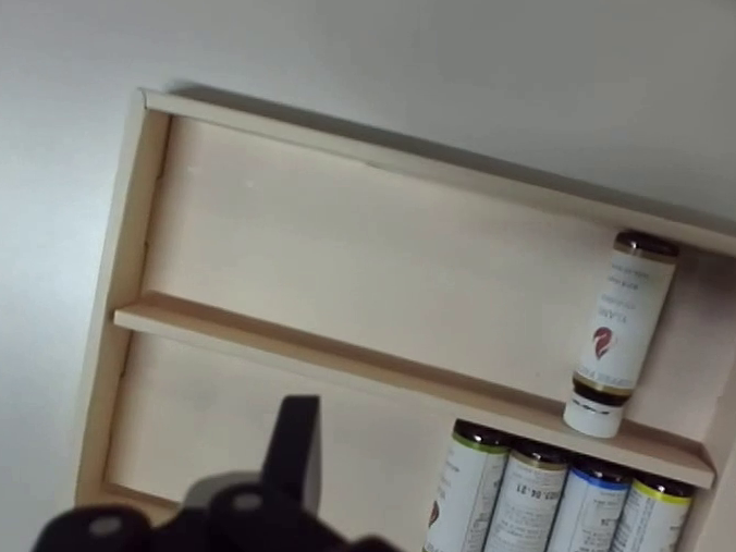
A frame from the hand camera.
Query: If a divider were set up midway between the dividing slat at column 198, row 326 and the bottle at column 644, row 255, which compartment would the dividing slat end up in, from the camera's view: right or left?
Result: left
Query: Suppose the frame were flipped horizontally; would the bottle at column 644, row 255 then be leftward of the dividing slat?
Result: yes
